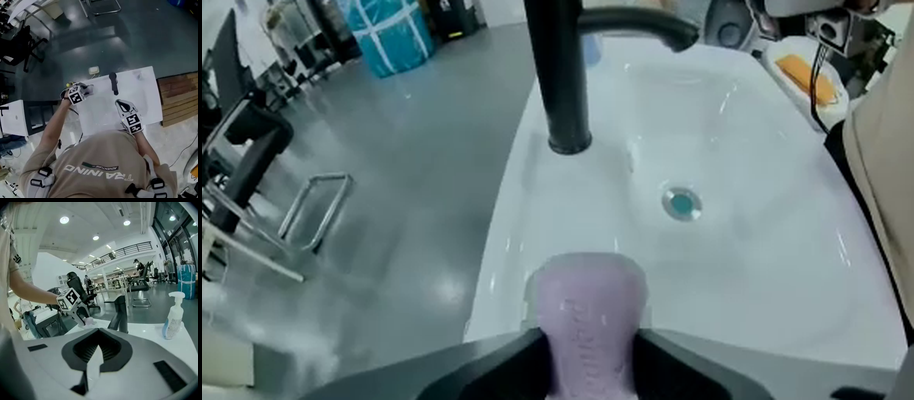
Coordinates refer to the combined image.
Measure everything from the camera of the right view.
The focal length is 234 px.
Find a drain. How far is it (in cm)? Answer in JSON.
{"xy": [682, 201], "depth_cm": 30.9}
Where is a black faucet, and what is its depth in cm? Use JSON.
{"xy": [559, 28], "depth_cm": 12.9}
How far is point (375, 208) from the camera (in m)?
0.802
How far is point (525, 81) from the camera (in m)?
1.275
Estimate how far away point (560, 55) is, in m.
0.146
